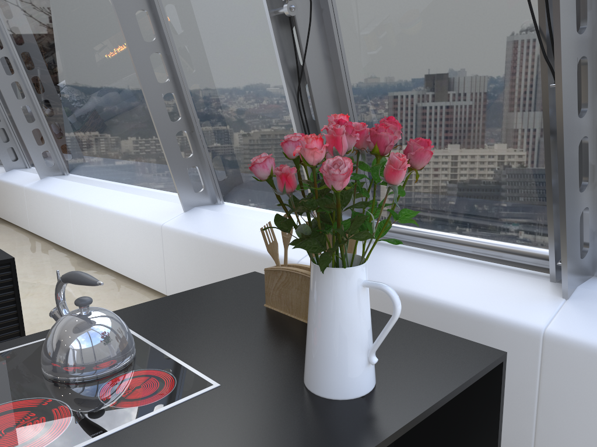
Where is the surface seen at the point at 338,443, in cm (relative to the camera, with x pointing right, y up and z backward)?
(7, -41, -95)

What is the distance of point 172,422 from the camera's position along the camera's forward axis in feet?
3.38

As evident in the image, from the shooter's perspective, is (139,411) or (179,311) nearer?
(139,411)

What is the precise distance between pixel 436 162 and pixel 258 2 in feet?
4.58

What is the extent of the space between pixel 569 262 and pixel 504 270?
372 mm

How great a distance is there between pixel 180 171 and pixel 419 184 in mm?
2050

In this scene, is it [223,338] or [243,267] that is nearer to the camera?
[223,338]

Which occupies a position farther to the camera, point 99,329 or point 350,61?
point 350,61

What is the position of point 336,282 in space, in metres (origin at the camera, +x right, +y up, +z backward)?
(0.08, -0.12, -1.06)

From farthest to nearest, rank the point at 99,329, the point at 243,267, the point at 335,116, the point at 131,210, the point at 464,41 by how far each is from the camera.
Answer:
1. the point at 131,210
2. the point at 243,267
3. the point at 464,41
4. the point at 99,329
5. the point at 335,116

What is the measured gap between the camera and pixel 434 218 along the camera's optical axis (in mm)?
2763

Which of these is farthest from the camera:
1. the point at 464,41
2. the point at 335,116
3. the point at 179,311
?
the point at 464,41

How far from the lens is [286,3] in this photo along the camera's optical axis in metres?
2.46

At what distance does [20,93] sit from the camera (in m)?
6.69

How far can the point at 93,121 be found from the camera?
5412 millimetres

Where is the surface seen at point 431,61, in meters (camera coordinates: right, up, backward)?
(0.61, 0.74, -2.37)

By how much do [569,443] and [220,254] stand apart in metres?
2.25

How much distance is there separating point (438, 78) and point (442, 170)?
1.51ft

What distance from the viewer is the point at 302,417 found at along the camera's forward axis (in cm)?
104

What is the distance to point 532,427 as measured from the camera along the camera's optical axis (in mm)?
2032

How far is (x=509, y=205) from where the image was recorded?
2413mm

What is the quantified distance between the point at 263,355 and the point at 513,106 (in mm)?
1574

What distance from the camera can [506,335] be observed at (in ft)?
6.73
